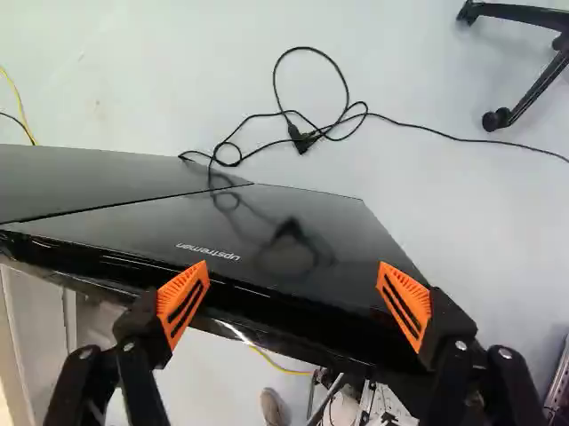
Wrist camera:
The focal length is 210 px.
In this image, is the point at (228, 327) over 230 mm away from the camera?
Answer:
no
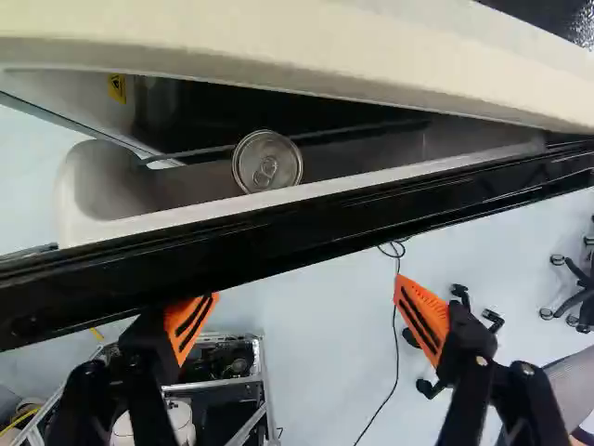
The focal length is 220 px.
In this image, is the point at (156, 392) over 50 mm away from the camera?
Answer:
yes
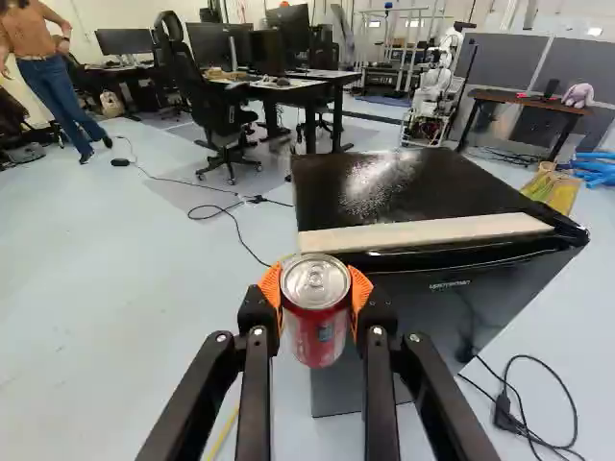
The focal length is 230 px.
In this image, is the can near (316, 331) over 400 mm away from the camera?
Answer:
no
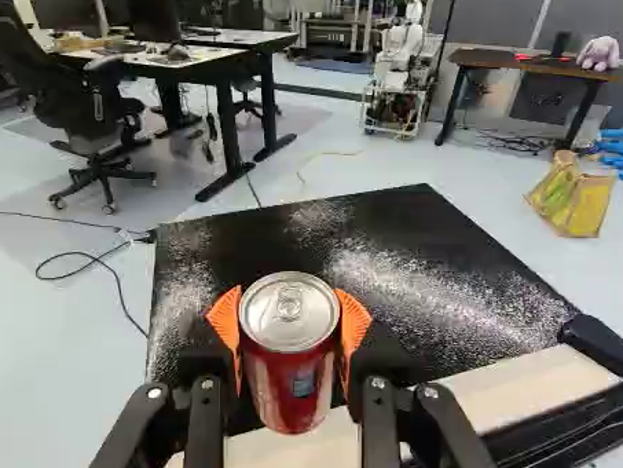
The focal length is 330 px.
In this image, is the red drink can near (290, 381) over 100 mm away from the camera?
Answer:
yes
